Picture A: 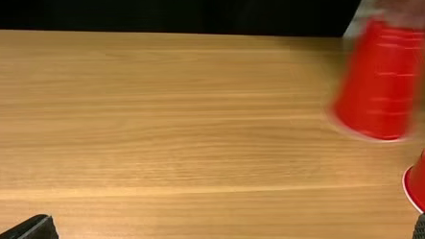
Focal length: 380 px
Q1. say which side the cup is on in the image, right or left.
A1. Right.

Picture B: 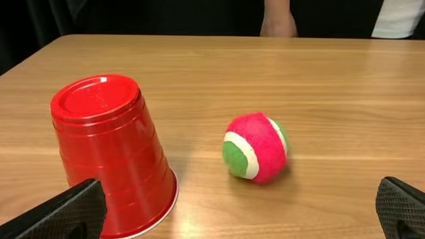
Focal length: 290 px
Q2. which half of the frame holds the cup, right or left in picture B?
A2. Left.

